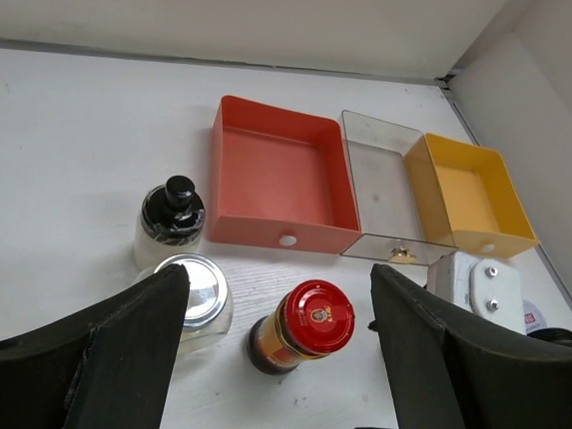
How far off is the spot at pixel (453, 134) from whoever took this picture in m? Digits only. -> 0.800
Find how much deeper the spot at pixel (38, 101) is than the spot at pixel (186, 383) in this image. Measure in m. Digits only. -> 0.102
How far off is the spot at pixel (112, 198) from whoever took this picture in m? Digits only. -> 0.460
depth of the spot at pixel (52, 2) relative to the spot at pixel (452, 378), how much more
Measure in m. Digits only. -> 0.431
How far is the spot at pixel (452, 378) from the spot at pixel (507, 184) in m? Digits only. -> 0.722
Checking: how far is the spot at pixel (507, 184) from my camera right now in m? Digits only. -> 0.691
